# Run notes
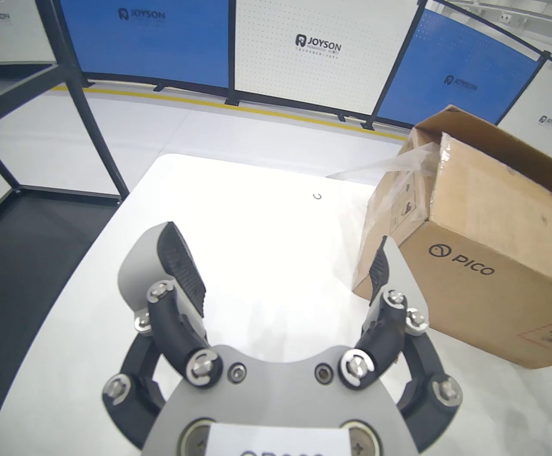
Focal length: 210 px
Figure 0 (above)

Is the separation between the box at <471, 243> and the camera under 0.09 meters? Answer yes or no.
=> no
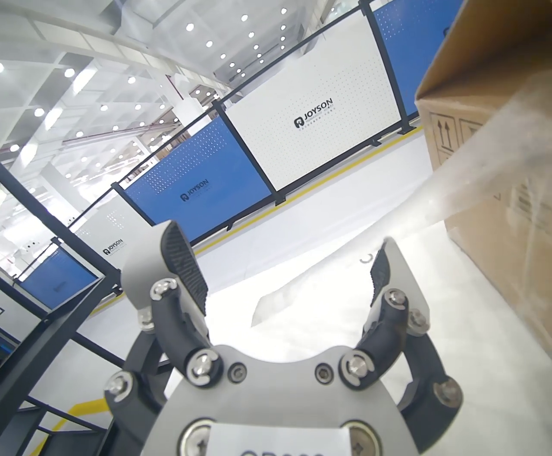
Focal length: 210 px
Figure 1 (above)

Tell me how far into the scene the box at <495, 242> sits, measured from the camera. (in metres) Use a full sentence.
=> Judging by eye, the box at <495, 242> is 0.14 meters from the camera.
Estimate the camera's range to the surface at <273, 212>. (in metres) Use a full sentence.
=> The distance between the lens and the surface at <273, 212> is 2.25 meters.
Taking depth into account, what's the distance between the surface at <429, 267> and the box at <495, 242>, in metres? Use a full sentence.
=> Going straight from the surface at <429, 267> to the box at <495, 242> covers 0.09 meters.
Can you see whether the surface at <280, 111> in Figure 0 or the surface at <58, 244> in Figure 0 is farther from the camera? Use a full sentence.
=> Measured from the camera, the farther of the surface at <280, 111> in Figure 0 and the surface at <58, 244> in Figure 0 is the surface at <280, 111> in Figure 0.
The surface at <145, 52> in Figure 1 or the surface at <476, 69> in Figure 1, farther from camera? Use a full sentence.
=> Ranking the surface at <145, 52> in Figure 1 and the surface at <476, 69> in Figure 1 by depth, the farther comes out as the surface at <145, 52> in Figure 1.
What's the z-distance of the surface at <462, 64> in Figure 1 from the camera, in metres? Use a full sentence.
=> From where the picture was taken, the surface at <462, 64> in Figure 1 is about 0.14 meters away.
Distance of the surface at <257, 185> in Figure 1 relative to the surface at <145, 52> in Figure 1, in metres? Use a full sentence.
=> The distance separating the surface at <145, 52> in Figure 1 and the surface at <257, 185> in Figure 1 is roughly 4.18 meters.
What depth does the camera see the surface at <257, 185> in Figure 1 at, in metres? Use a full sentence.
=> The distance from the camera to the surface at <257, 185> in Figure 1 is 2.28 meters.
